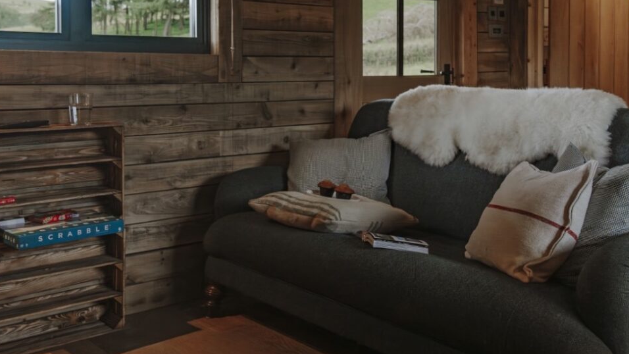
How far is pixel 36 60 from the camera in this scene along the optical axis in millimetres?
3018

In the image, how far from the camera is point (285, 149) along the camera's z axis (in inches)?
150

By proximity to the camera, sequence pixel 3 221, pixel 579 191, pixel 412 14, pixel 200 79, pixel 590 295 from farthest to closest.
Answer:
pixel 412 14, pixel 200 79, pixel 3 221, pixel 579 191, pixel 590 295

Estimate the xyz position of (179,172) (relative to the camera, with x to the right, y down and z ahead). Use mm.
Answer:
(-604, -20, 3471)

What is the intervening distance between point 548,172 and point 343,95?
1.69 meters

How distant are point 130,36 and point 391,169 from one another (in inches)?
50.1

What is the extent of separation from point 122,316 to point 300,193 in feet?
2.91

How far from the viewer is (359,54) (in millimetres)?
4071

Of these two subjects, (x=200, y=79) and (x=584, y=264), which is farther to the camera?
(x=200, y=79)

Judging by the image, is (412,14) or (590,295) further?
(412,14)

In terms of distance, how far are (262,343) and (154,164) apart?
957 mm

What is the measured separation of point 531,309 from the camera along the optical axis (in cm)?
198

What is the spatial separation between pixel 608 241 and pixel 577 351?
381 millimetres

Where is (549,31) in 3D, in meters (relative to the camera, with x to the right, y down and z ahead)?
(1.55, -0.96, 4.91)

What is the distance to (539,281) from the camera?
7.15 ft

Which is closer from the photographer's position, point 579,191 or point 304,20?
point 579,191

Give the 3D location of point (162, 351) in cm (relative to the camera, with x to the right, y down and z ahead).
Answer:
(-57, 66, 293)

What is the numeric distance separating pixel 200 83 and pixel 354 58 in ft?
3.11

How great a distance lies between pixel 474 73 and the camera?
4.70 metres

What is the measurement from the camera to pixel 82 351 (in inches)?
117

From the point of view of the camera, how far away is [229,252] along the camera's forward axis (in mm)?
3111

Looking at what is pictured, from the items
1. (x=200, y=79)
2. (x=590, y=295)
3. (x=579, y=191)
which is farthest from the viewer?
(x=200, y=79)

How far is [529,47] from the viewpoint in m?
4.89
